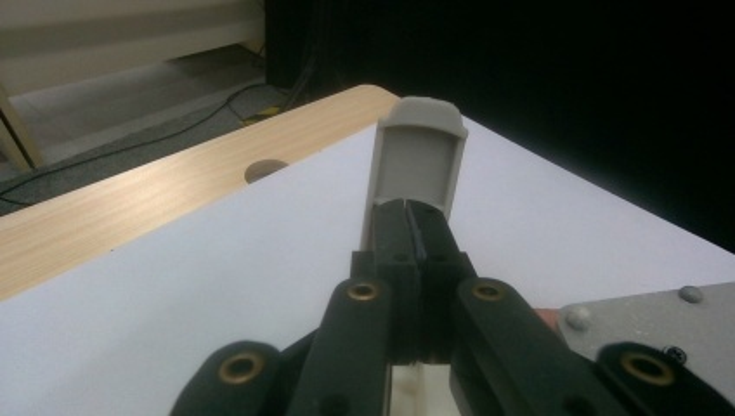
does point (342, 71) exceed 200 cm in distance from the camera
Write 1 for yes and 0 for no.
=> 0
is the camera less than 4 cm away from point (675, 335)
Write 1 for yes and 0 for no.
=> 0
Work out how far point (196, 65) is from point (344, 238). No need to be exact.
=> ~188 cm
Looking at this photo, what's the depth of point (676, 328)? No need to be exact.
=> ~9 cm
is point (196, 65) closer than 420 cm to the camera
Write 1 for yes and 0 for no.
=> 1
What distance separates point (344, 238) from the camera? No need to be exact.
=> ~31 cm
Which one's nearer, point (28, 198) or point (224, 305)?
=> point (224, 305)
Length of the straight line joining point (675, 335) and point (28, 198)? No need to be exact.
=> ~152 cm
